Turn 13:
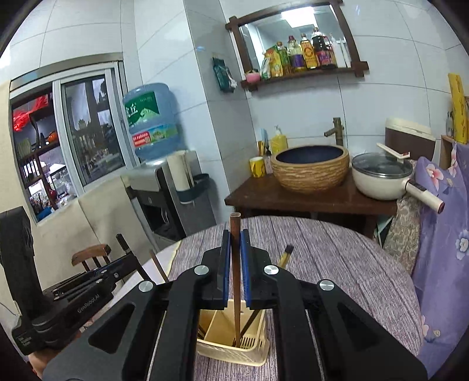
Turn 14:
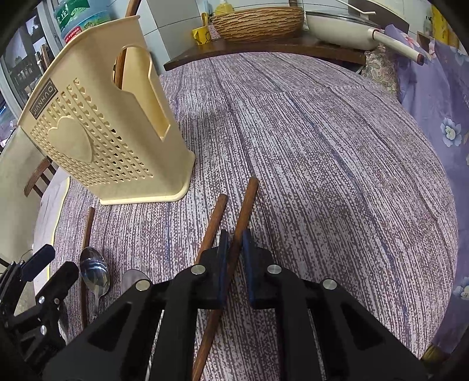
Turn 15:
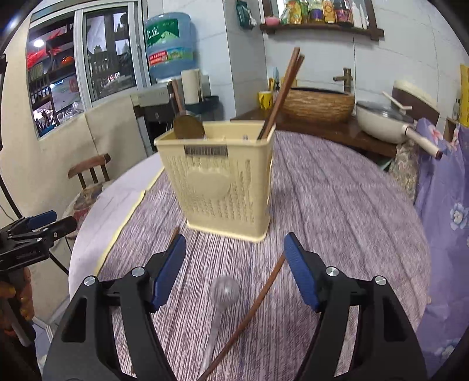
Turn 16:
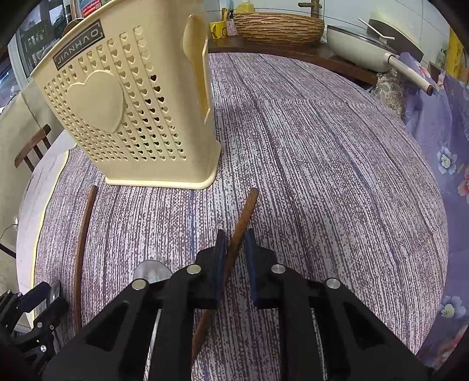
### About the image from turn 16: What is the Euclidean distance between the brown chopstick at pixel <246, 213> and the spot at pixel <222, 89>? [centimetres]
~22.2 cm

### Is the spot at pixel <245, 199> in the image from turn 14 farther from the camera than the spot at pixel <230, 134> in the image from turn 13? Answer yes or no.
No

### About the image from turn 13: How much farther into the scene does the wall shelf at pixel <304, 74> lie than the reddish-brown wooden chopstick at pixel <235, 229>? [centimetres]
~64.8 cm

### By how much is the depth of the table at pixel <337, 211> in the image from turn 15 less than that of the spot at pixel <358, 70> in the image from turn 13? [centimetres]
32.6 cm

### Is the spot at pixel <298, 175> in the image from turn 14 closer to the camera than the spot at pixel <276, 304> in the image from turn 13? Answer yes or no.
No

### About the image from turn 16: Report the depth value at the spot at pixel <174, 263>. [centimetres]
~12.0 cm

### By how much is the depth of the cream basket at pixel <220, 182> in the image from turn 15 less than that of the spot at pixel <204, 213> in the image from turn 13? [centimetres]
81.5 cm

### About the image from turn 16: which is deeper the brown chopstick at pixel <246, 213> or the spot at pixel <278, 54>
The spot at pixel <278, 54>

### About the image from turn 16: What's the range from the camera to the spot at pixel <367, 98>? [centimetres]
~25.5 cm

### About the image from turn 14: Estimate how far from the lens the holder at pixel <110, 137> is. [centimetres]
~9.6 cm

